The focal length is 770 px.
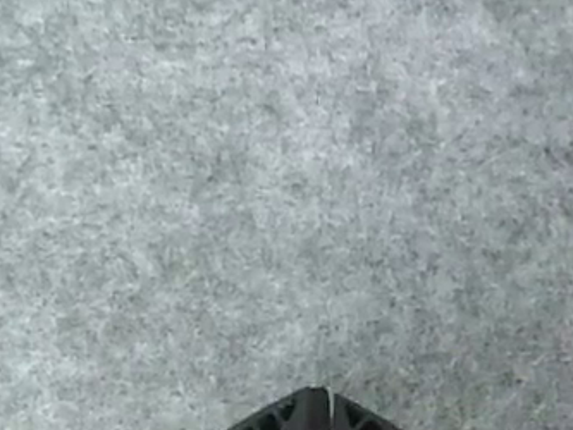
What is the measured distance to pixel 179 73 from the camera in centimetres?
15.3

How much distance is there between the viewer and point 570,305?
13.5 cm

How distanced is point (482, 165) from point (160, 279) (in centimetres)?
6.3

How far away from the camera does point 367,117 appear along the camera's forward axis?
147mm

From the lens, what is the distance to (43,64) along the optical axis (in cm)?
15.7

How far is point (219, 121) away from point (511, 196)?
5.7cm

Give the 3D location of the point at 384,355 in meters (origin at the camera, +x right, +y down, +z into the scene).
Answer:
(0.017, 0.025, 0.137)

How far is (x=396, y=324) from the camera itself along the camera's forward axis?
5.44 inches

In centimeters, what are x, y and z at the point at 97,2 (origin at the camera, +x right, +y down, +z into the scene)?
(-3.5, -4.0, 15.8)

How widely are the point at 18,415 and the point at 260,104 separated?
0.072 metres

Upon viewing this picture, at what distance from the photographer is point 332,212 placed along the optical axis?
14.4 cm

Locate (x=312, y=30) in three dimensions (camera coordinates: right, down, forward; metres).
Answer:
(0.005, -0.035, 0.152)

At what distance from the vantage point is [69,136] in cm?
15.3

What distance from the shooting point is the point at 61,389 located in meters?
0.144

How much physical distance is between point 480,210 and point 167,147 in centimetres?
6.0

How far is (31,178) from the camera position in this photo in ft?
0.500

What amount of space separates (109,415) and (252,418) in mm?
36

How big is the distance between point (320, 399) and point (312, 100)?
5.7 cm
